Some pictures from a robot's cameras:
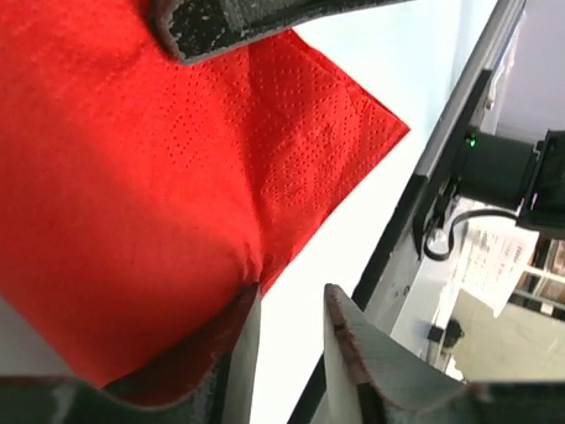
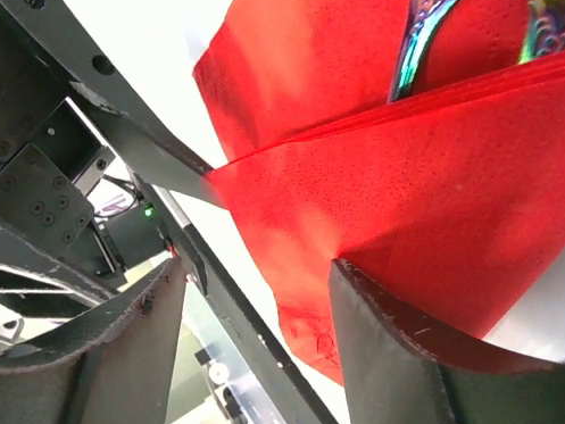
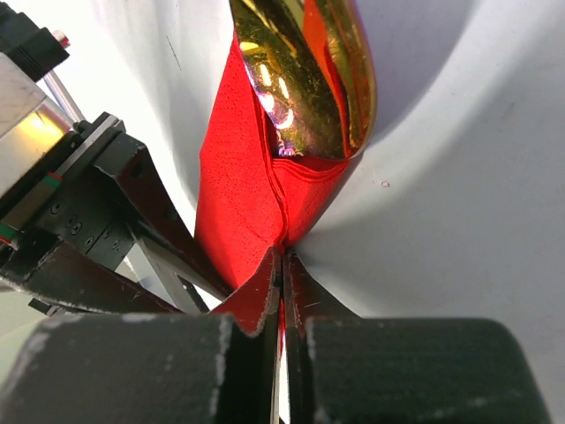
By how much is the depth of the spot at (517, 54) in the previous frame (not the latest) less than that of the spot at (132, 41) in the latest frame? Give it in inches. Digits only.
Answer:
4.5
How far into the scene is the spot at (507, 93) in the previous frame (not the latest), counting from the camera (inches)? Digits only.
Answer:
3.1
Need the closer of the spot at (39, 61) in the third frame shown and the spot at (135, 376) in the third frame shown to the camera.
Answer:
spot at (135, 376) in the third frame shown
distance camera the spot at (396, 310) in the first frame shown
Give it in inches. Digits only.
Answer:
16.7
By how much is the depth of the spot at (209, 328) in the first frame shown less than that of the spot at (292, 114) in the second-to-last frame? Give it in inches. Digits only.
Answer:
1.8
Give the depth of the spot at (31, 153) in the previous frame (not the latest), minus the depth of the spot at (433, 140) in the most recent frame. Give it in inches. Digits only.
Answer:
4.3
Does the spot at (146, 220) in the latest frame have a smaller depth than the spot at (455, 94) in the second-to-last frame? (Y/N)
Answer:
N
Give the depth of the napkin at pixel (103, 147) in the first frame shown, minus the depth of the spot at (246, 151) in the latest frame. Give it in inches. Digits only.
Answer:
-1.5
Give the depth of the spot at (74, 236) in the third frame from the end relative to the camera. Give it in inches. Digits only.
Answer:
3.4
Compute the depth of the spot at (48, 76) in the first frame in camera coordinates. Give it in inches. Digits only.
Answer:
2.9
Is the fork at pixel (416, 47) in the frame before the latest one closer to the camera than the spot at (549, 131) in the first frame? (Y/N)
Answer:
Y
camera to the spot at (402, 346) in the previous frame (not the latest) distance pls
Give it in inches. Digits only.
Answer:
3.0
